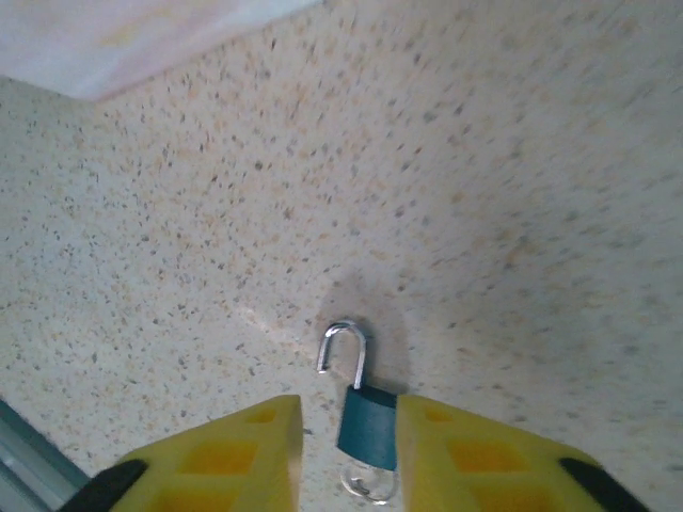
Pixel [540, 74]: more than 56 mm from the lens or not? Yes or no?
yes
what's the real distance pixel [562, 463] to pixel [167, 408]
185 mm
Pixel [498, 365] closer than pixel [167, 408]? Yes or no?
yes
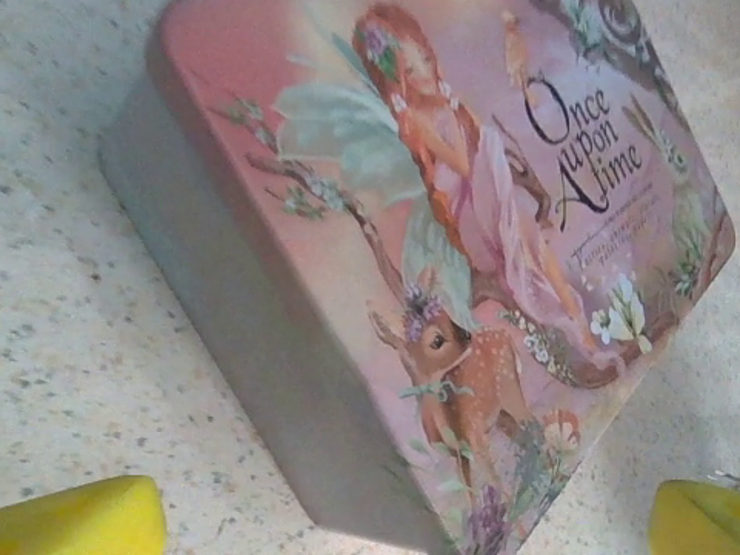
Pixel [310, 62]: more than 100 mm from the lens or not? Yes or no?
yes
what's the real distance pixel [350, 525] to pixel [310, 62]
150 mm
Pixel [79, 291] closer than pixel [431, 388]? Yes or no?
no
